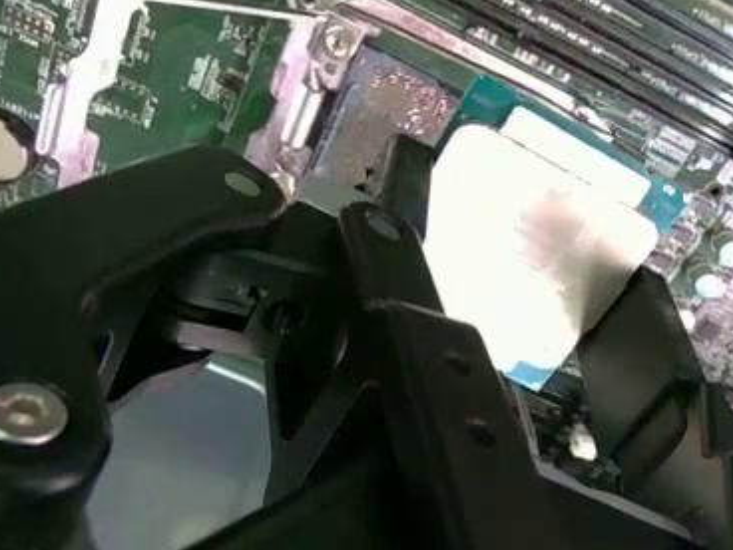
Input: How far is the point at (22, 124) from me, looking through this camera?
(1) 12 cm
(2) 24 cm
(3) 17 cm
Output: (2)
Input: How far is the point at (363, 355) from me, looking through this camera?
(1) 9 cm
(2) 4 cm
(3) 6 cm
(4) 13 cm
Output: (1)
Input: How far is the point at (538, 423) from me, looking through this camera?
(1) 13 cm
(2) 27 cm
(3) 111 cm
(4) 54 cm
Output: (2)
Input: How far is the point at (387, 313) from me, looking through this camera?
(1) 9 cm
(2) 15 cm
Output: (1)
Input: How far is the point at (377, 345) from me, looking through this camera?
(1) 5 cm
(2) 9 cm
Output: (2)
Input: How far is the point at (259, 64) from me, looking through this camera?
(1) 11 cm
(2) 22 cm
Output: (2)
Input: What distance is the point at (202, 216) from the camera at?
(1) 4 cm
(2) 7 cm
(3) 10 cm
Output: (3)
